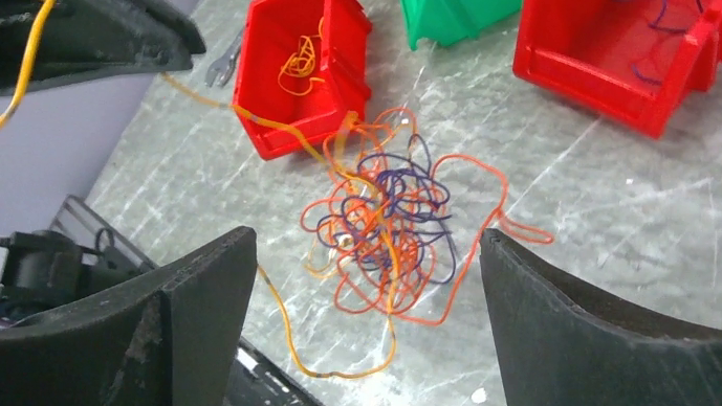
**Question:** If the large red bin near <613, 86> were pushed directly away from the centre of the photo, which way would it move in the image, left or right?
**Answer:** right

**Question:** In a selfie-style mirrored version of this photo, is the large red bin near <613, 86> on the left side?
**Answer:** yes

